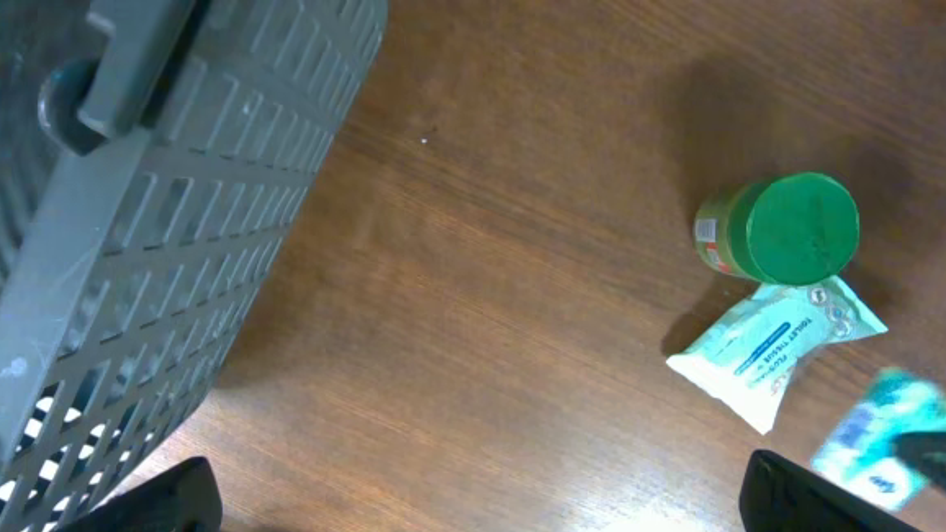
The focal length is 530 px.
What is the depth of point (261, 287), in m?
0.396
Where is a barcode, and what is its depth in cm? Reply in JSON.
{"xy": [706, 223], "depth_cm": 36.0}
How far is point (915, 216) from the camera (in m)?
0.382
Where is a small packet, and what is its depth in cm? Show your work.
Pixel: (738, 362)
Edge pixels: (716, 397), (846, 285)
Size in pixels = √((846 - 716)² + (397 - 285)²) = 172 px
True size ≈ 11.5 cm
Depth = focal length · true size / size in pixels = 530 · 11.5 / 172 = 35.4 cm
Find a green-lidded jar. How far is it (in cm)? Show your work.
Pixel: (779, 228)
Edge pixels: (766, 182), (788, 283)
Size in pixels = √((788 - 766)² + (283 - 182)²) = 103 px
True size ≈ 6.0 cm
Depth = focal length · true size / size in pixels = 530 · 6.0 / 103 = 30.9 cm
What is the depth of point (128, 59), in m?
0.125
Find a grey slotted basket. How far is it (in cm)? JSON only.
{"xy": [167, 210], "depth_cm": 18.3}
